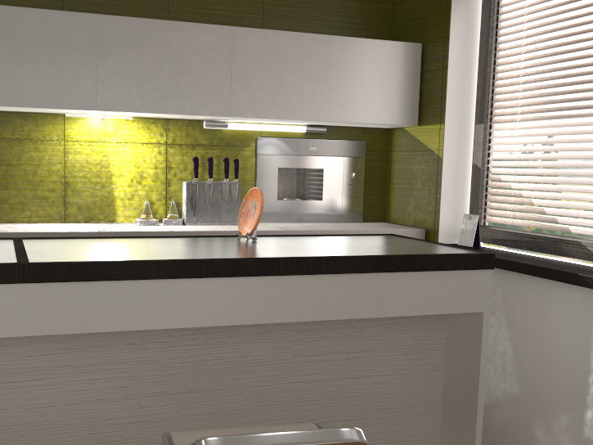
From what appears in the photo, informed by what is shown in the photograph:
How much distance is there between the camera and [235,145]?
12.9 ft

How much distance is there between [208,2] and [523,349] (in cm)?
232

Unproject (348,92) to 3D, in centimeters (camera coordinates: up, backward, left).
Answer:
(67, -380, -26)

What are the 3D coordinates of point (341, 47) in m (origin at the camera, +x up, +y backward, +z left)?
(0.89, -3.76, -0.23)

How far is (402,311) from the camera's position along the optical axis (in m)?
2.30

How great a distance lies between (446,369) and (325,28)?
7.23ft

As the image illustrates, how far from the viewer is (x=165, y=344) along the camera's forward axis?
2.22 m

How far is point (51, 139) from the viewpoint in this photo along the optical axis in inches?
140

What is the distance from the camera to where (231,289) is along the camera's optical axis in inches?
81.6

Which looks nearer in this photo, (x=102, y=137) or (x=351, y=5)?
(x=102, y=137)

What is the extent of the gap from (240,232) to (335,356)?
0.56 m

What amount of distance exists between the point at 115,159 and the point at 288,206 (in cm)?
98

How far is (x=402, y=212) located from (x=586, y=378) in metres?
1.53

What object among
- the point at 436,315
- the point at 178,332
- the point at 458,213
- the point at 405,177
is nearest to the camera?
the point at 178,332

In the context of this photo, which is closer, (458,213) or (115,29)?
(115,29)

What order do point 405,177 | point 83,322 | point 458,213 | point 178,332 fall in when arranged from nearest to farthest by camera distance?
point 83,322
point 178,332
point 458,213
point 405,177

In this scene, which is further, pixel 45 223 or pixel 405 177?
pixel 405 177

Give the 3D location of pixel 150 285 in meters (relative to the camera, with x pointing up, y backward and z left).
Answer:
(-0.18, -1.98, 0.40)

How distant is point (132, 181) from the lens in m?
3.73

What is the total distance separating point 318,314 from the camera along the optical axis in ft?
7.17

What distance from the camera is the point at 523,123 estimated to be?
1152 centimetres

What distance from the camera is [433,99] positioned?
387 centimetres

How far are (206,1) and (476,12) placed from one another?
1.38 meters
